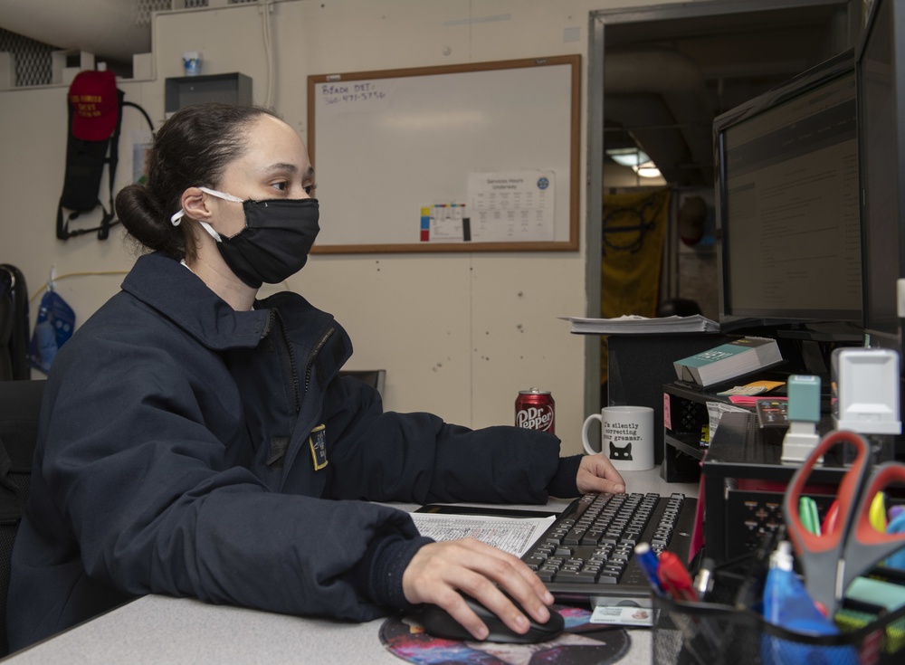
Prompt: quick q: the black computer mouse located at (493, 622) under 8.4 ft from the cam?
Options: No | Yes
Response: Yes

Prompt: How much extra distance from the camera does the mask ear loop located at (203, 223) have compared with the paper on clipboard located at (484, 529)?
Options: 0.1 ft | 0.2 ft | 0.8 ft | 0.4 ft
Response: 0.8 ft

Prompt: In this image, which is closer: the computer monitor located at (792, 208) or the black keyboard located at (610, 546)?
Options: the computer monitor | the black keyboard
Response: the black keyboard

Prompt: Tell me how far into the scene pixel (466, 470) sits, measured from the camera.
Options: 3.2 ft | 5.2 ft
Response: 5.2 ft

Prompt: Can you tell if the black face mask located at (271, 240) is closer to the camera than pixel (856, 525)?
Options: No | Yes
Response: No

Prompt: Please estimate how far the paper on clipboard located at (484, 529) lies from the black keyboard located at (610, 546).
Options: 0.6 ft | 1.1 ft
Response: 0.6 ft

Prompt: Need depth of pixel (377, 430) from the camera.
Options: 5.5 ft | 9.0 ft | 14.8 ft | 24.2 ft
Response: 5.5 ft

